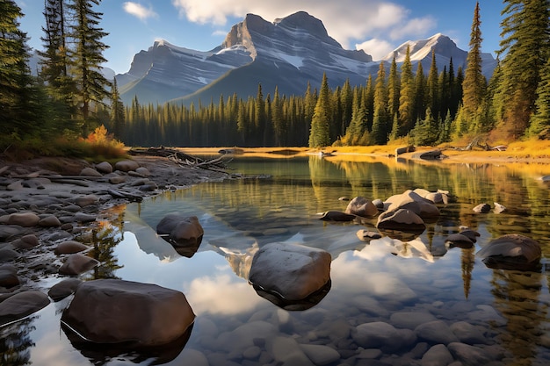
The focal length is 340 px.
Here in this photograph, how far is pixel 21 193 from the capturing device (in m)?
9.76

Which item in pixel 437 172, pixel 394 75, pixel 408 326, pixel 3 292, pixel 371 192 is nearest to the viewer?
pixel 408 326

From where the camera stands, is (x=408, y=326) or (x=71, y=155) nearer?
(x=408, y=326)

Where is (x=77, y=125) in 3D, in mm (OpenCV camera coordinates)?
(-10987, -3181, 18828)

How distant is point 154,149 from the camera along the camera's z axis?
2636cm

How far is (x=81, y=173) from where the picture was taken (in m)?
14.2

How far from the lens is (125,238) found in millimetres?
6961

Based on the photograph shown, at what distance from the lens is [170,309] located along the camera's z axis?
336cm

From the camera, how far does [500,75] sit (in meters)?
43.1

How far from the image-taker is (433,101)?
67688 millimetres

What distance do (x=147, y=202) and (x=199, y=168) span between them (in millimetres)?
11158

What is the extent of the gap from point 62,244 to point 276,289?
159 inches

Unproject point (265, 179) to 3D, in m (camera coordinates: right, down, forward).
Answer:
(-0.54, -0.21, 19.77)

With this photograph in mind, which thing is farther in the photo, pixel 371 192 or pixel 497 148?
pixel 497 148

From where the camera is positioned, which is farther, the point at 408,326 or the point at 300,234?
the point at 300,234

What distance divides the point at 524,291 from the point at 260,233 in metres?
4.74

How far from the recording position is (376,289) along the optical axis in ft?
14.3

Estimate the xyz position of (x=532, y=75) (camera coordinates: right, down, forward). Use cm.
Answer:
(2720, -1140, 3566)

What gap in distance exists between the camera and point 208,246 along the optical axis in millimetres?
6512

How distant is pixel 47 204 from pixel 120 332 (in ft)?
25.2

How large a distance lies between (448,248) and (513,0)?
142 ft

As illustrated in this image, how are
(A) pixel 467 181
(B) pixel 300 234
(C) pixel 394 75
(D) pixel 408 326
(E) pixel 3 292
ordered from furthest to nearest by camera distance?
(C) pixel 394 75
(A) pixel 467 181
(B) pixel 300 234
(E) pixel 3 292
(D) pixel 408 326

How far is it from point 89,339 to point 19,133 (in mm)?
14607
